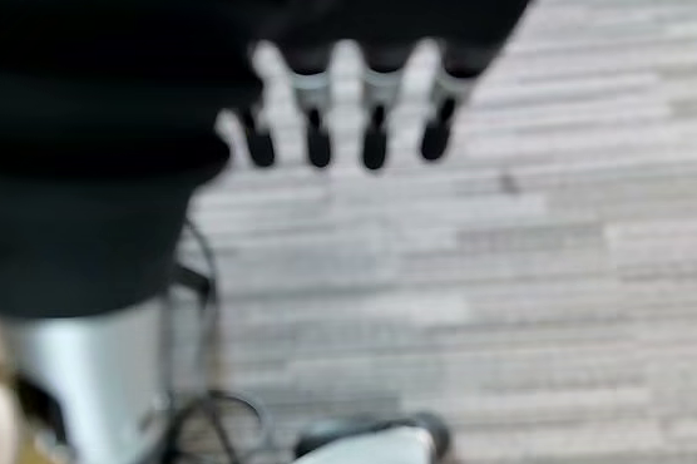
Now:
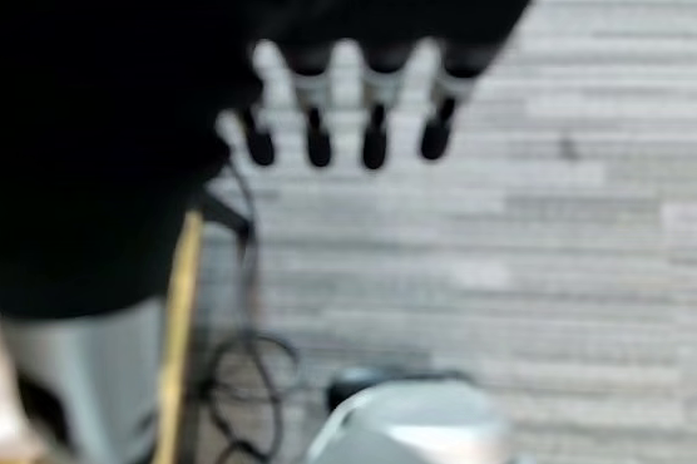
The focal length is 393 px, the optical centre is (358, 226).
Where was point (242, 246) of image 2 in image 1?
[203, 304]
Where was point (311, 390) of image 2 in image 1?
[278, 450]
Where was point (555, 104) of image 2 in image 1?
[493, 144]
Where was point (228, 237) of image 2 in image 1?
[189, 297]
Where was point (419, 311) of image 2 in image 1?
[384, 353]
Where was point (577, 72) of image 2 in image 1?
[509, 114]
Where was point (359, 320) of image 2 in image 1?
[324, 369]
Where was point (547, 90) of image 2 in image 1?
[483, 132]
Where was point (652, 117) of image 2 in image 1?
[582, 147]
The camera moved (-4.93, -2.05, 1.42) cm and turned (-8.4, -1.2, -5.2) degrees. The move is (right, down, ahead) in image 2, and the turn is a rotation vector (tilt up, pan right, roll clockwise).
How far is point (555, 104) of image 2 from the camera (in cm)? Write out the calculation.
Same point in image 1: (493, 144)
Lens distortion: small
Without the rotation = (493, 144) rotated by (8.4, 1.2, 5.2) degrees = (518, 95)
Parallax in x = 518 - 555 = -37 px
Pixels from centre = 518 - 358 = 160 px
Depth = (focal length × move right - pixels from centre × move ahead) / parallax = (393 × (-4.93) - 160 × 1.42) / (-37) = (-1937.49 - 227.2) / (-37) = -2164.69 / (-37) = 58.5 cm
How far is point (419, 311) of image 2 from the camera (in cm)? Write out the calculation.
Same point in image 1: (384, 353)
Lens distortion: small
Without the rotation = (384, 353) rotated by (8.4, 1.2, 5.2) degrees = (383, 294)
Parallax in x = 383 - 419 = -36 px
Pixels from centre = 383 - 358 = 25 px
Depth = (focal length × move right - pixels from centre × move ahead) / parallax = (393 × (-4.93) - 25 × 1.42) / (-36) = (-1937.49 - 35.5) / (-36) = -1972.99 / (-36) = 54.8 cm
